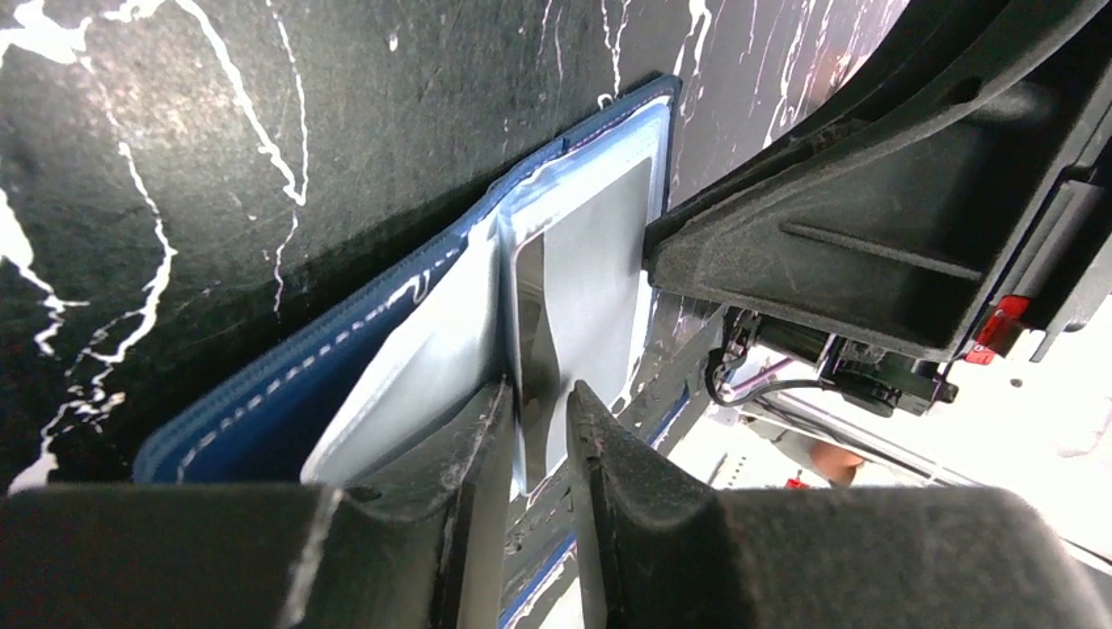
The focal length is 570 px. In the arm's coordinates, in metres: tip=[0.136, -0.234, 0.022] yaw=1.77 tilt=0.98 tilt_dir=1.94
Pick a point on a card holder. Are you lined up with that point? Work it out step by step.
Card holder: at (345, 393)
Spot straight below the gripper: (536, 387)
Gap right in the picture ≈ -0.048 m
Gap up in the picture ≈ 0.040 m
Picture right, in the arm's axes = (cos(yaw), sin(yaw)) = (cos(1.77), sin(1.77)) = (-0.198, 0.980)
Picture up, in the arm's axes = (-sin(yaw), cos(yaw)) = (-0.980, -0.198)
Move = gap right × picture right + gap up × picture up = -0.048 × (-0.198, 0.980) + 0.040 × (-0.980, -0.198) = (-0.030, -0.055) m
Goal = tip + move = (0.136, -0.234) + (-0.030, -0.055) = (0.106, -0.289) m
Distance to move = √((-0.030)² + (-0.055)²) = 0.063 m
Lined up (within 0.02 m)? 0.063 ≥ 0.02, so no
